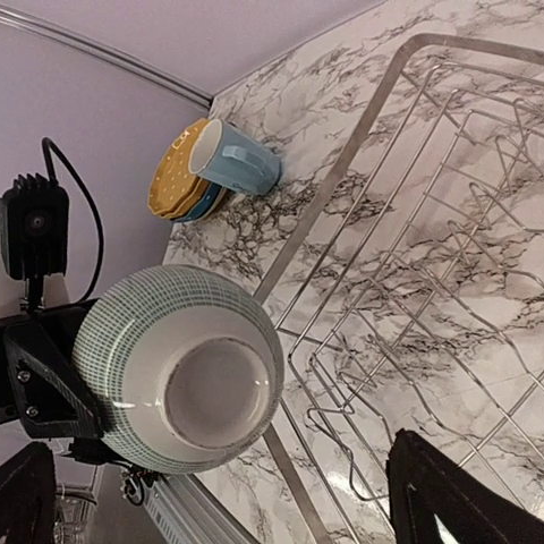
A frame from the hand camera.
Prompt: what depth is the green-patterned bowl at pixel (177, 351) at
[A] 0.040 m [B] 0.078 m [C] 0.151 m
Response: C

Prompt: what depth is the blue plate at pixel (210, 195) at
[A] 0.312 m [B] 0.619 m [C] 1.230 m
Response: B

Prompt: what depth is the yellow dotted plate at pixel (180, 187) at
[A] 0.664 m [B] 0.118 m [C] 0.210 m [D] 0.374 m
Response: A

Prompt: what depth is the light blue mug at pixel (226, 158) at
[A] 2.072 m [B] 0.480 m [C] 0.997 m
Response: B

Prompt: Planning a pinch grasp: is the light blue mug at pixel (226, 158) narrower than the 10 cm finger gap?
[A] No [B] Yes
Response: B

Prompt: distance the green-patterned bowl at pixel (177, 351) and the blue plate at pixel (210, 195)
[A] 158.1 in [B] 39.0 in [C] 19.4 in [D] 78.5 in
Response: C

